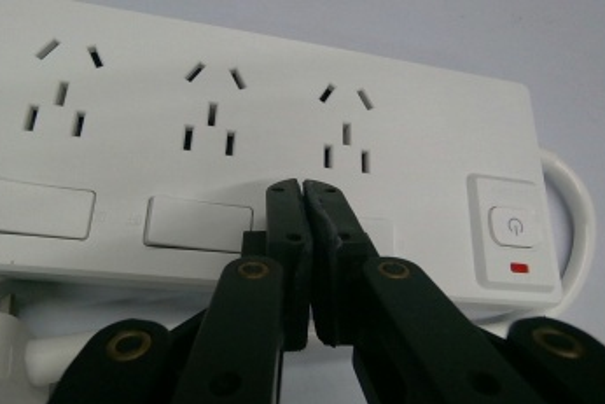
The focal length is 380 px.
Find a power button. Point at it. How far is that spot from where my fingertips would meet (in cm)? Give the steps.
Where the fingertips would meet: at (308, 216), depth ~ 11.2 cm
Power button: at (514, 228), depth ~ 12.5 cm
Ahead = object depth - fingertip depth = 12.5 - 11.2 = 1.3 cm
Right of the fingertips ~ 7.0 cm
Down from the fingertips ~ 0.4 cm
Straight-line distance = sqrt(ahead**2 + right**2 + down**2) = sqrt(1.3**2 + 7.0**2 + 0.4**2) = 7.1 cm
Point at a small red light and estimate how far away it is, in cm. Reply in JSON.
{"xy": [520, 268], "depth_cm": 12.2}
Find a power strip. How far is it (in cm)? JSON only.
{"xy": [109, 125], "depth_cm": 11.1}
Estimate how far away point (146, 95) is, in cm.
11.5
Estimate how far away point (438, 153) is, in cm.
13.0
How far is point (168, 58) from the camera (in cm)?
12.0
